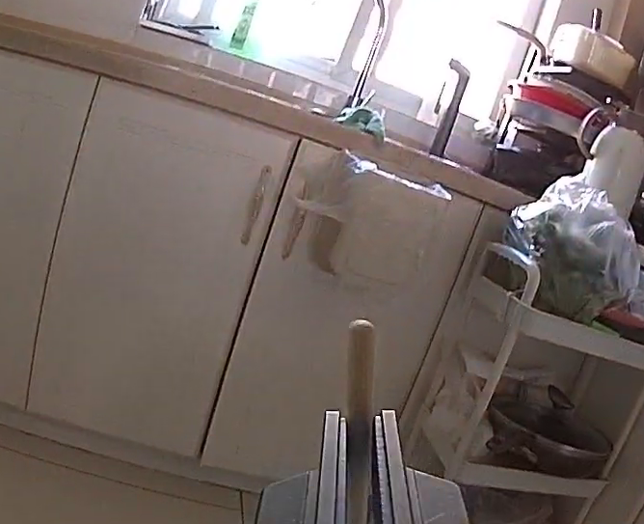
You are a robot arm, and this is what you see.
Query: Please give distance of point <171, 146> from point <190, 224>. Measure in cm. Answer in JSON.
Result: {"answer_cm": 14.1}
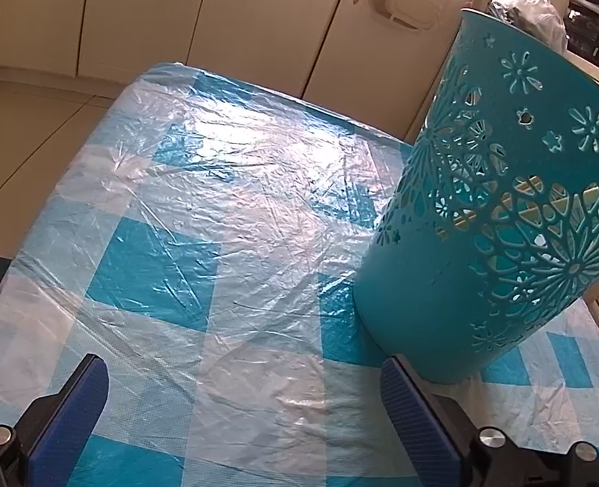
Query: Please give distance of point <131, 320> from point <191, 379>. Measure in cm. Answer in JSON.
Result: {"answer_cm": 3.6}
